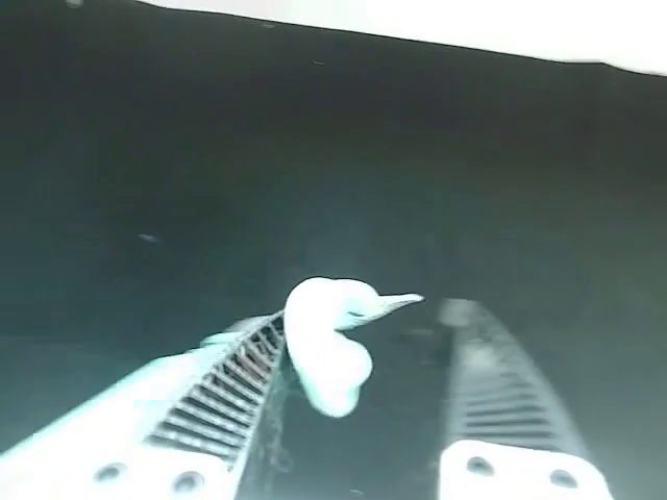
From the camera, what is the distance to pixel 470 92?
429 mm

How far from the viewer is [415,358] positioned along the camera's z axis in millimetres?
332

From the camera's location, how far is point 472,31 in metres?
0.427

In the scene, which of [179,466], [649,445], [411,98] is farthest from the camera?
[411,98]

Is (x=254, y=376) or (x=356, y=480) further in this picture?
(x=356, y=480)

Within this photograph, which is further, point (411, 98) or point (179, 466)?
point (411, 98)

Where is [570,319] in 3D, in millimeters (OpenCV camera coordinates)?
(178, 56, 350)

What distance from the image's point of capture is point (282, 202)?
0.407 metres

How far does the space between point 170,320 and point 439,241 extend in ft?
0.733

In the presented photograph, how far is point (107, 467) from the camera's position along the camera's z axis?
7.6 centimetres

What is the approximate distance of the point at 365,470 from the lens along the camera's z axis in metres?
0.325

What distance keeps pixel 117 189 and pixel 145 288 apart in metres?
0.101

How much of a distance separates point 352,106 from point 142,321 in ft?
0.852

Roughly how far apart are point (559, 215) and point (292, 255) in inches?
8.54

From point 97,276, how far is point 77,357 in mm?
66

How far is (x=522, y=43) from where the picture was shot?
1.391ft

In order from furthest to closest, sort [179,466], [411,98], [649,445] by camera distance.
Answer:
[411,98] > [649,445] > [179,466]

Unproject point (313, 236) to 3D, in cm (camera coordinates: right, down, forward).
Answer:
(-1.3, -0.5, 39.2)

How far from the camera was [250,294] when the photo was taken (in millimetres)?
378

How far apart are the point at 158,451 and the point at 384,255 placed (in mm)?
311

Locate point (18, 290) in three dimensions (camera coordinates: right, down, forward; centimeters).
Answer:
(-25.7, 3.9, 39.3)

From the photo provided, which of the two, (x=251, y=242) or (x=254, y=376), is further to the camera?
(x=251, y=242)

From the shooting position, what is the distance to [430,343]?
1.099ft
